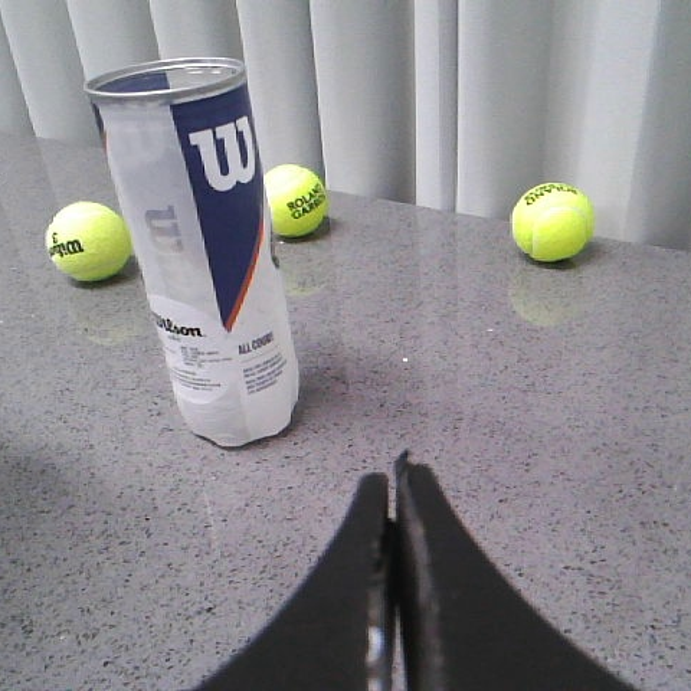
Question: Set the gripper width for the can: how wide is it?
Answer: 6.9 cm.

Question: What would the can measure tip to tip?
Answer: 21.3 cm.

